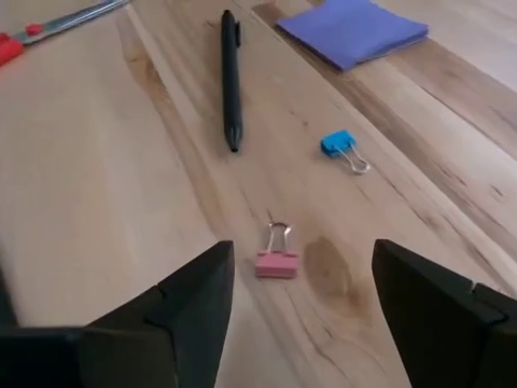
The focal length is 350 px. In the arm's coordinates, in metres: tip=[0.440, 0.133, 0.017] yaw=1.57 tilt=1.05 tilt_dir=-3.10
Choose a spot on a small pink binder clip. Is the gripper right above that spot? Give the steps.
Small pink binder clip: pixel (277, 257)
Going straight down, the gripper lands at: (310, 288)
Gap right in the image ≈ -0.012 m
Gap up in the image ≈ 0.012 m
Image right, in the arm's axes = (cos(yaw), sin(yaw)) = (cos(1.57), sin(1.57)) = (0.001, 1.000)
Image up, in the arm's axes = (-sin(yaw), cos(yaw)) = (-1.000, 0.001)
Move = gap right * image right + gap up * image up = -0.012 * (0.001, 1.000) + 0.012 * (-1.000, 0.001) = (-0.012, -0.012) m
New position = tip + move = (0.440, 0.133) + (-0.012, -0.012) = (0.428, 0.121) m
Length of the move = sqrt((-0.012)^2 + (-0.012)^2) = 0.017 m
Lined up (within 0.02 m)? 0.017 < 0.02, so yes
